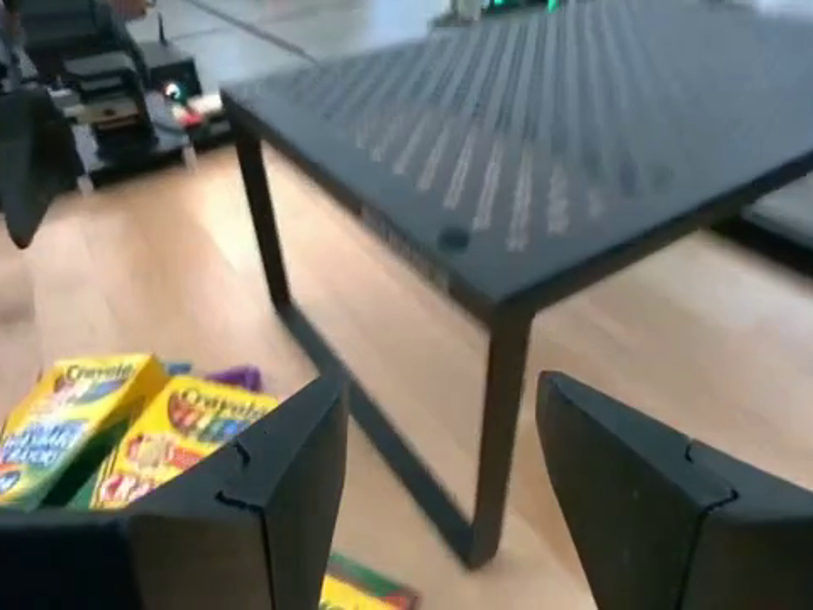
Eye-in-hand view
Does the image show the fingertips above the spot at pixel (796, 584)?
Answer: Yes.
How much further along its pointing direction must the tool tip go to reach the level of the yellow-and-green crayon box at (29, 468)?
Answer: Around 11.6 cm forward.
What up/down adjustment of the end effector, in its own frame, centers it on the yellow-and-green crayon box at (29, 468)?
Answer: Move 10.7 cm down.
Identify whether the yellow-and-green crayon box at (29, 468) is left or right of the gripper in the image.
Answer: Left, I think.
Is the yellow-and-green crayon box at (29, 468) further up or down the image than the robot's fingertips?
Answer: The yellow-and-green crayon box at (29, 468) is further down in the image.
